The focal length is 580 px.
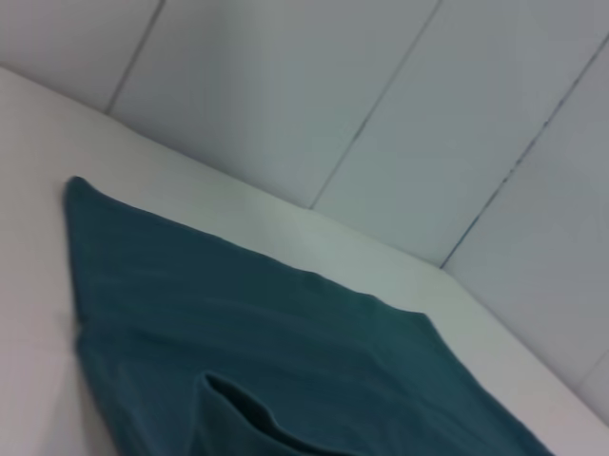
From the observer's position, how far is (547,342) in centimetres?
104.8

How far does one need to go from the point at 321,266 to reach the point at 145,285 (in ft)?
1.180

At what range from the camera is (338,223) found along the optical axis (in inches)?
43.50

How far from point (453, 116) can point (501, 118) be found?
0.113 metres

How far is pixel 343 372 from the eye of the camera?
54.3 cm

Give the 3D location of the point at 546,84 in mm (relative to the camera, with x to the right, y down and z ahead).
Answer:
(480, -287, 1132)

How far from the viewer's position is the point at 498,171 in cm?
119.7

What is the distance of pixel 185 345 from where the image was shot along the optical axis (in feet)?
1.437

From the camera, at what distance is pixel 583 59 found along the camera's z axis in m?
1.132

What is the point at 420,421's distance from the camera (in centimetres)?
54.1

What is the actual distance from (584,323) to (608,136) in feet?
1.142

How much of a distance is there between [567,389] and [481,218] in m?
0.402

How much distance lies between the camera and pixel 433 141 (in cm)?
110.3

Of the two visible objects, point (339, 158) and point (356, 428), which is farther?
point (339, 158)

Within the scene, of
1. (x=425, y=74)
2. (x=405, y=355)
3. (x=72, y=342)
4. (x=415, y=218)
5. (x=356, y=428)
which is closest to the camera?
(x=72, y=342)

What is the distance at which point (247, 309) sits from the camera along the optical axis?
555 millimetres

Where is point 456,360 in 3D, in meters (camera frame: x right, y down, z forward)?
(0.203, 0.166, 0.751)

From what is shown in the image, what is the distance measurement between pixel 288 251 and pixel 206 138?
27.4 centimetres

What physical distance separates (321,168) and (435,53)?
279mm

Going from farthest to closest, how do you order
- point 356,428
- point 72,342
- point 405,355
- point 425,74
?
point 425,74, point 405,355, point 356,428, point 72,342

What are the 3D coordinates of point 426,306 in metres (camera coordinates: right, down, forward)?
(0.206, 0.120, 0.931)

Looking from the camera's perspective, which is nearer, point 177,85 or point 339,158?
point 177,85

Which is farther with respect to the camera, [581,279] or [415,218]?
[415,218]
